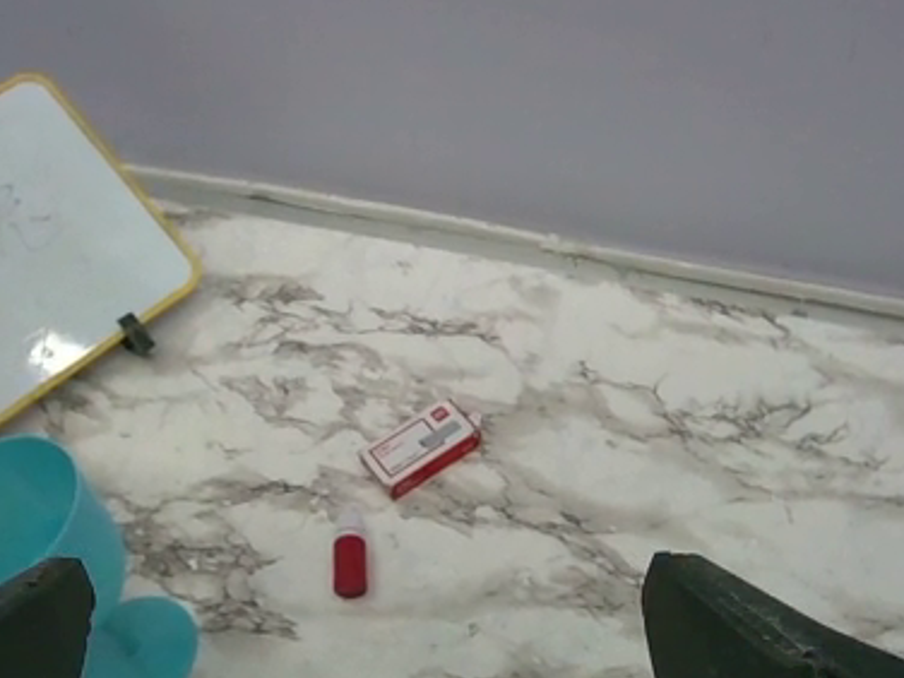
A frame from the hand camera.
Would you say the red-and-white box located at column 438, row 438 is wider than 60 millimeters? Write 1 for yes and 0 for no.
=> 0
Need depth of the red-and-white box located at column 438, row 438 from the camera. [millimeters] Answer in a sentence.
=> The depth of the red-and-white box located at column 438, row 438 is 606 millimeters.
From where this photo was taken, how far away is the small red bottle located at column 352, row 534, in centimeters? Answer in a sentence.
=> The depth of the small red bottle located at column 352, row 534 is 59 centimeters.
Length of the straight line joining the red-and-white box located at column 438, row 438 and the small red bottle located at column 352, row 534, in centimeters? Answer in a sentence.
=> A string stretched from the red-and-white box located at column 438, row 438 to the small red bottle located at column 352, row 534 would measure 8 centimeters.
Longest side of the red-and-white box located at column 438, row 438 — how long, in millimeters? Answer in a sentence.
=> In real life, the red-and-white box located at column 438, row 438 is about 72 millimeters long.
